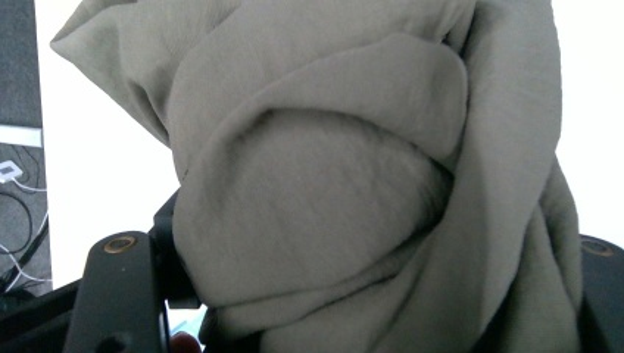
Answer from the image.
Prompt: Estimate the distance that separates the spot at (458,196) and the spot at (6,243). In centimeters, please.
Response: 164 cm

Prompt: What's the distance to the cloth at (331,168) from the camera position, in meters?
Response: 0.07 m

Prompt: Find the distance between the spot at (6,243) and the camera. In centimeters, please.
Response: 119 cm

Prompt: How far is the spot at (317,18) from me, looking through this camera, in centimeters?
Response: 7 cm

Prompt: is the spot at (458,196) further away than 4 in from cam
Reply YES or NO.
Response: NO

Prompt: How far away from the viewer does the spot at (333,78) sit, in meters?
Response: 0.06 m

